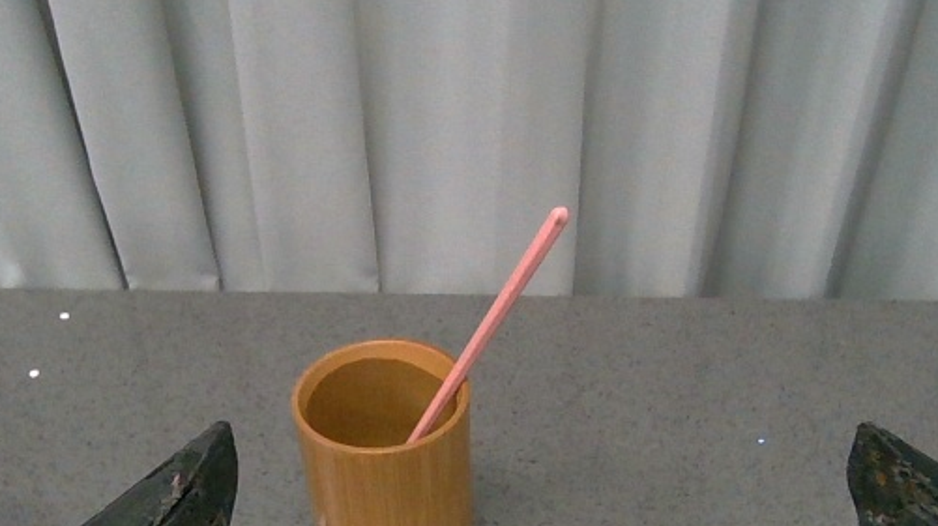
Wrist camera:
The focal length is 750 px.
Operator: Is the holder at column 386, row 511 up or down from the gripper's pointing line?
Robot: Down
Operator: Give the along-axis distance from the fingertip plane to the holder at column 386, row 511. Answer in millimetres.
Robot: 154 millimetres
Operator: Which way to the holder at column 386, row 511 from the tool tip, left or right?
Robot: Left
